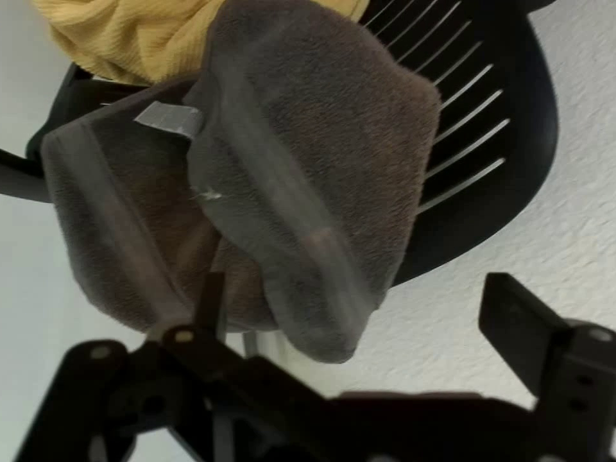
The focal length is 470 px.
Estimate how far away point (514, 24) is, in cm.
41.1
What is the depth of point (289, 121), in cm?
39.3
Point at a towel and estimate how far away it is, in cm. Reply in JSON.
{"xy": [310, 149], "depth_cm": 39.2}
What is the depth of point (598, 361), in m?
0.104
